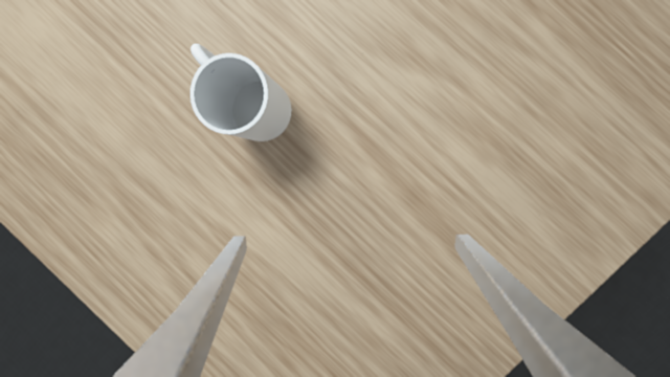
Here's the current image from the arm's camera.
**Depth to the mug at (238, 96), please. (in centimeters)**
43.9

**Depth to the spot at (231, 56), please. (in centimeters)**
33.9

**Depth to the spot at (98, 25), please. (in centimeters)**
45.4

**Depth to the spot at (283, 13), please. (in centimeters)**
43.4

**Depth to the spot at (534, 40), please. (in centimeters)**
41.2

